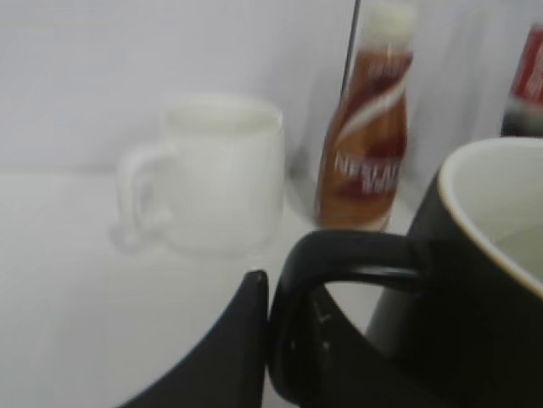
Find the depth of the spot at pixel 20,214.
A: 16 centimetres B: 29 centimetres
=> B
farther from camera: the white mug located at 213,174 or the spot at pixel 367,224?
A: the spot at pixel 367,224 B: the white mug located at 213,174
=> A
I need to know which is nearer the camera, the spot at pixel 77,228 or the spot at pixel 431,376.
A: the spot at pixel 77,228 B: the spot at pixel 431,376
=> B
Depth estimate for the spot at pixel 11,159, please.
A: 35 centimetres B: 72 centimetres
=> A
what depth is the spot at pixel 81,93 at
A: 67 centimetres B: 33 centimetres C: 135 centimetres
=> B
